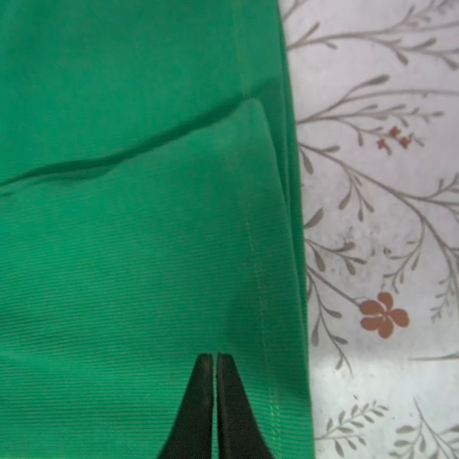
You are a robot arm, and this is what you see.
The gap between the jaw tips and the green cloth at 76,215 is about 0.082 meters.
